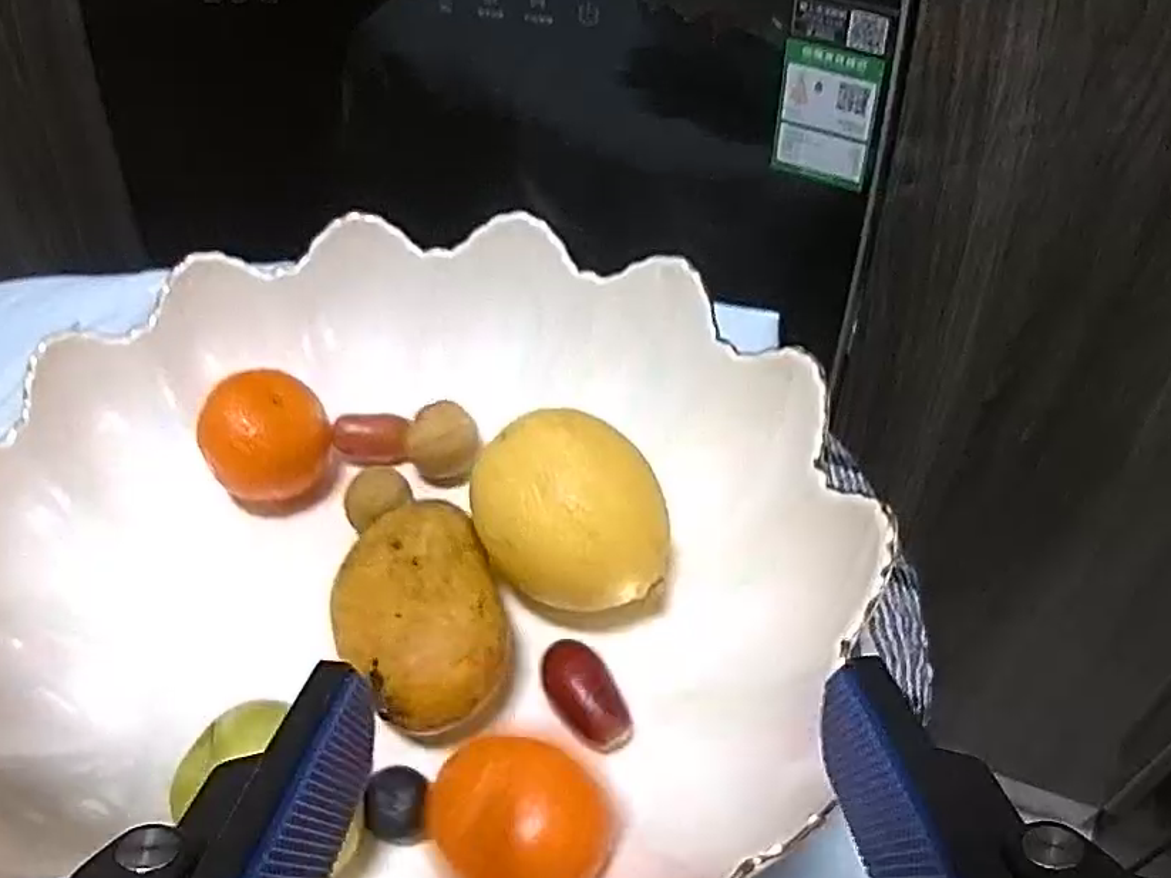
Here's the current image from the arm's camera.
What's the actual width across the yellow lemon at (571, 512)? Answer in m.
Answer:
approx. 0.050 metres
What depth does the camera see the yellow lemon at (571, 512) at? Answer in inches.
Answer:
approx. 9.1 inches
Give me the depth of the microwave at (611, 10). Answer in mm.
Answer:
approx. 374 millimetres
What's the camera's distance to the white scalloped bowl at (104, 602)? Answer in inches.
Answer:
approx. 10.0 inches
